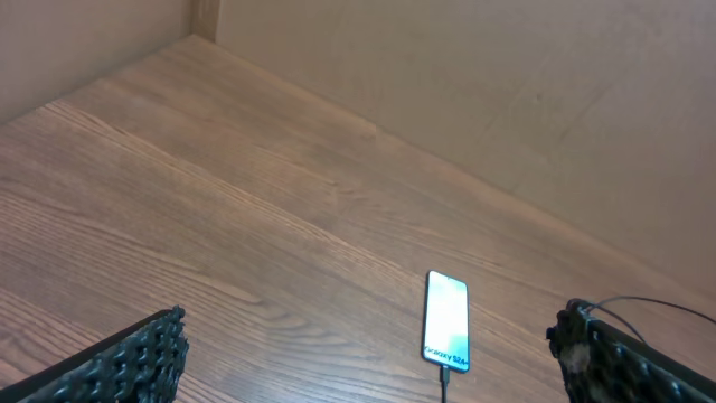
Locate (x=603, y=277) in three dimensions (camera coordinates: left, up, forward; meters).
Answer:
(-0.553, -0.169, 0.814)

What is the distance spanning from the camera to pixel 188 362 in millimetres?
417

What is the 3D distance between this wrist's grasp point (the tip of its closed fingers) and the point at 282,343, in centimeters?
41.5

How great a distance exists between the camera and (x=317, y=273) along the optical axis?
0.56m

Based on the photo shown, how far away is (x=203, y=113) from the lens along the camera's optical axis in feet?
2.28

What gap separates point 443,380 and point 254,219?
14.56 inches

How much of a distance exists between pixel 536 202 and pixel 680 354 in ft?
1.36

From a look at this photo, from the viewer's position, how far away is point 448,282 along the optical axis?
24.99 inches

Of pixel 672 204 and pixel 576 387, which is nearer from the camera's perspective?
pixel 576 387

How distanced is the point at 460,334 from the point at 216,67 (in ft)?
2.41

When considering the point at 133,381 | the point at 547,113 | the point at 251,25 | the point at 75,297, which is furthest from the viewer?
the point at 251,25

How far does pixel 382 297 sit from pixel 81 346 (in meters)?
0.38

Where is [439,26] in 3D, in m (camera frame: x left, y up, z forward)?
(-0.159, 0.349, 0.718)

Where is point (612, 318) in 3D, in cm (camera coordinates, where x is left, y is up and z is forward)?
(-51.6, -23.7, 73.2)

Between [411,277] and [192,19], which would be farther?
[192,19]

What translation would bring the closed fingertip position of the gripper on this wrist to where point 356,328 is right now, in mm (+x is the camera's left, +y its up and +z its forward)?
(3, -147, 424)

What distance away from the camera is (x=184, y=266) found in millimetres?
487

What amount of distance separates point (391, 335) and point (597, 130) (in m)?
0.62

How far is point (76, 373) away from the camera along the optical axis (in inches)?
2.71

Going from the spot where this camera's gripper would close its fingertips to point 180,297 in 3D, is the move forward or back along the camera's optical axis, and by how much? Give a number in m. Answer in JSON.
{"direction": "forward", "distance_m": 0.365}

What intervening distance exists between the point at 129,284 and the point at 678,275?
1206 millimetres

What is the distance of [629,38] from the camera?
2.129 feet

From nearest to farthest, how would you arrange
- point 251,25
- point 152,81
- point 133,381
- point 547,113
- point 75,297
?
point 133,381 → point 75,297 → point 152,81 → point 547,113 → point 251,25

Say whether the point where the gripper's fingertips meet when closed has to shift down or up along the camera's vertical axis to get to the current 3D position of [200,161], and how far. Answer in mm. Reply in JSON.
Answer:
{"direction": "up", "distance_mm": 102}

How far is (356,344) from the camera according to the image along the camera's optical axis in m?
0.50

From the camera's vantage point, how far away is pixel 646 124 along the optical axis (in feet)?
2.39

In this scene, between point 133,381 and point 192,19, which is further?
point 192,19
